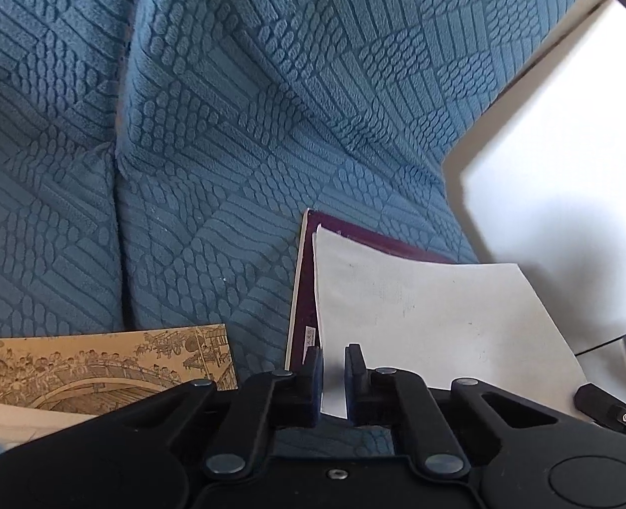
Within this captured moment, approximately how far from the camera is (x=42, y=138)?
0.224m

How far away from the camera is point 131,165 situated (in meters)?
0.258

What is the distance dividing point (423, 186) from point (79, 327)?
14.66 inches

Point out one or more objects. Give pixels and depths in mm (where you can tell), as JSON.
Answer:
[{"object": "purple book", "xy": [307, 275]}, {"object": "white wall", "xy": [589, 150], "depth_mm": 340}, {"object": "old line drawing", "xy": [89, 365], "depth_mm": 178}, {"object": "thin white booklet", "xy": [428, 309]}]

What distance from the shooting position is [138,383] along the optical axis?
18.6cm

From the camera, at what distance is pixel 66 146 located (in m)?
0.234

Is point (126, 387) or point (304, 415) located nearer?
point (304, 415)

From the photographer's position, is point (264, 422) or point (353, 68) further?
point (353, 68)

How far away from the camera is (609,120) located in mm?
309

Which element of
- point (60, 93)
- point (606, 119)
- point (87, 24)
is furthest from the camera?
point (606, 119)

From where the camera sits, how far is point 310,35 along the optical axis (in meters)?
0.230

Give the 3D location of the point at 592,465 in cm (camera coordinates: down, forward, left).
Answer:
(3.8, 4.5, -5.0)

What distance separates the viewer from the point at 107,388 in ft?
0.577

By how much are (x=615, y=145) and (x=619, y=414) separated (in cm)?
33.0

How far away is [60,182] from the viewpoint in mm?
225

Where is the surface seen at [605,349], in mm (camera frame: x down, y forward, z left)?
(110, 326, -341)

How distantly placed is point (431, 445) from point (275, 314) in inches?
7.74

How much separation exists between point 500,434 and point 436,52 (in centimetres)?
31.3
